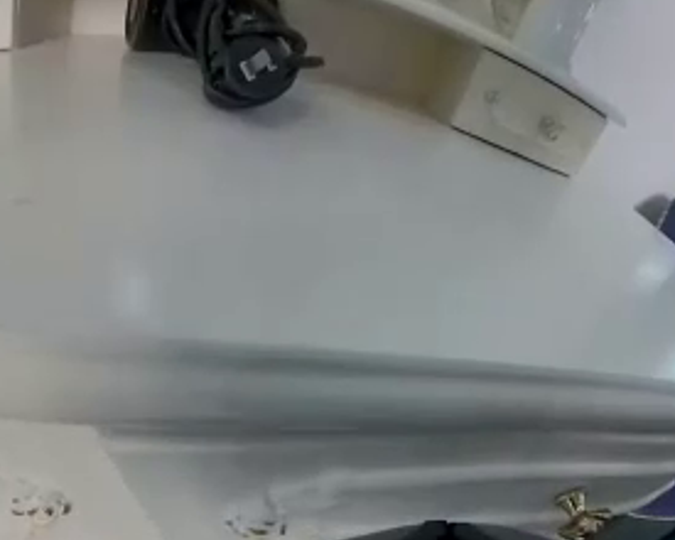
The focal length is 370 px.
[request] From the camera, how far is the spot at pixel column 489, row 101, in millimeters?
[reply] 317 mm.
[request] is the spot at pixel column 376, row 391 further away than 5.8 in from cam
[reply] Nope.
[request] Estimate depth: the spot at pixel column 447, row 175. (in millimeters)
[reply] 204 mm.
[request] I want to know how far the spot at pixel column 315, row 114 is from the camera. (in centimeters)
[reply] 22.8 cm.
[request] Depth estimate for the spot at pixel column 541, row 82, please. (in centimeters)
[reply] 29.7 cm.
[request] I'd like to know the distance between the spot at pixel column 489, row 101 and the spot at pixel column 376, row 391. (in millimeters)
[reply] 327 mm.
